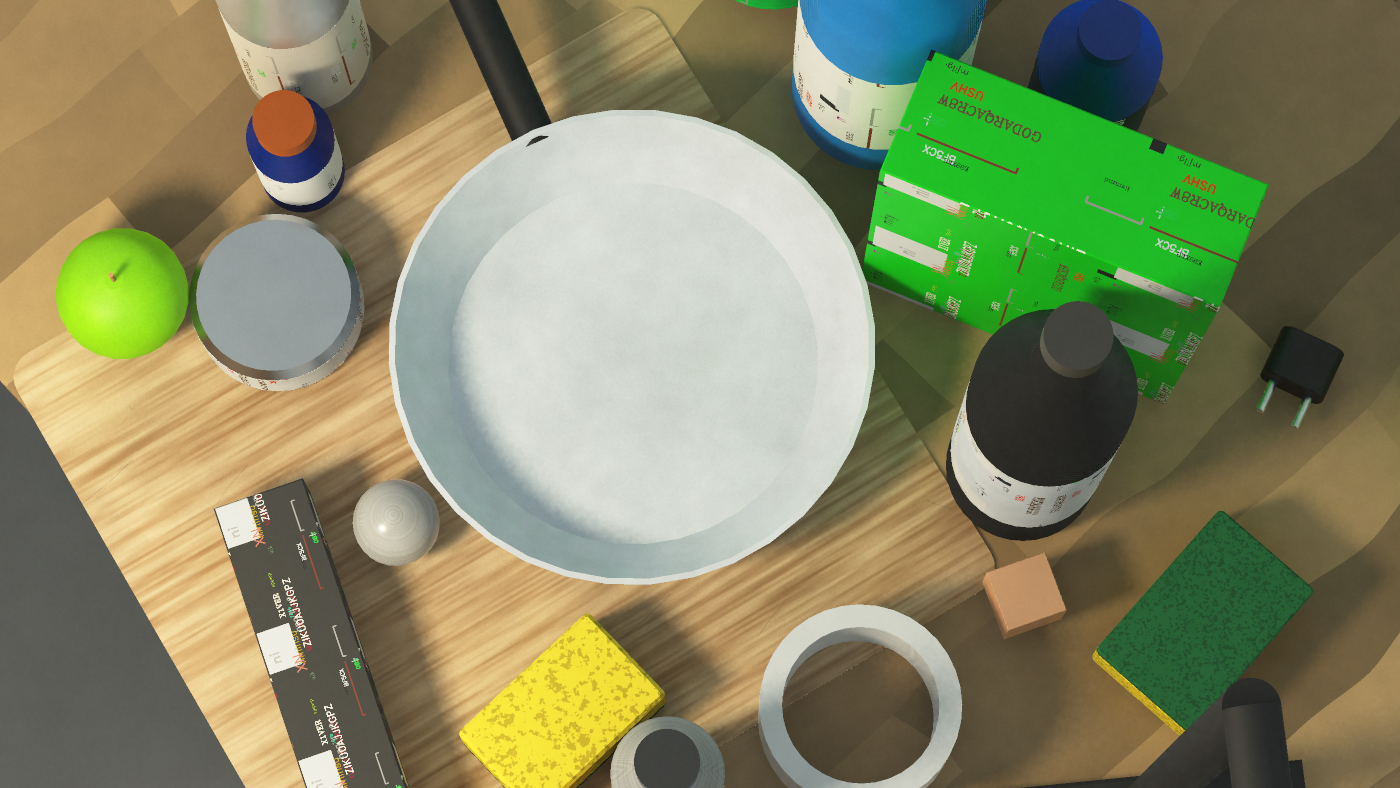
How far from the camera would you say the box located at (1054, 218) is?
approx. 1.79 m
Please report the distance between the lens and the plug located at (1300, 369).
approx. 1.97 m
Taking 3 m as the threshold, is the pan located at (627, 337) beyond it from the camera? True or false?
false
